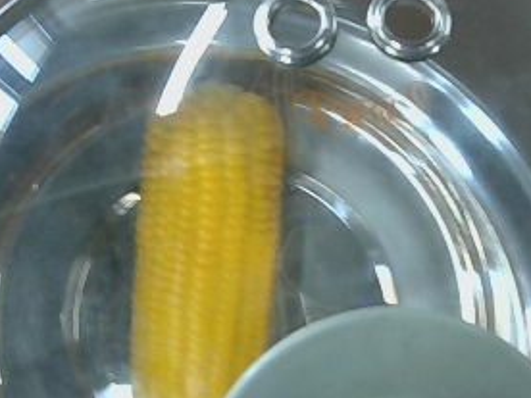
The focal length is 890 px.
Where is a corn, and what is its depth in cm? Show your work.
Pixel: (212, 158)
Endpoints: (132, 304), (272, 315)
Span in the image = √((272 − 132)² + (315 − 304)²) = 140 px
Real span ≈ 3.7 cm
Distance = focal length × real span / span in the image = 890 × 3.7 / 140 = 23.5 cm
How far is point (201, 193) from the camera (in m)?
0.230
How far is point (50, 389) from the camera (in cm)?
23.0
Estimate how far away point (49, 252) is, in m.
0.228
